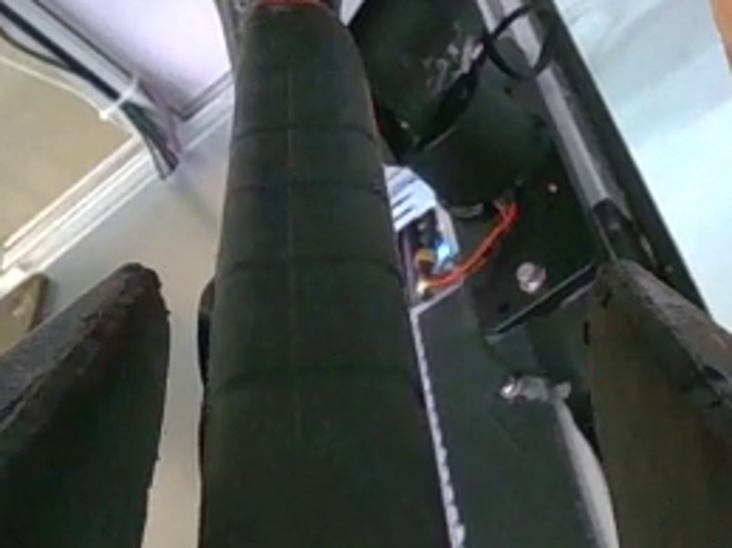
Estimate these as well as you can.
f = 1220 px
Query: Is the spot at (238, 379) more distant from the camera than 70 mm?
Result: Yes.
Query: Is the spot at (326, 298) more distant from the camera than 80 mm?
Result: Yes.
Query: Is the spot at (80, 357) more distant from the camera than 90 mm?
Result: Yes.
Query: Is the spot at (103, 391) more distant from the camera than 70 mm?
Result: Yes.
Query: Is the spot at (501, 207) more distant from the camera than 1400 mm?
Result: No.
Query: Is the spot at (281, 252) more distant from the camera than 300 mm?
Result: No.
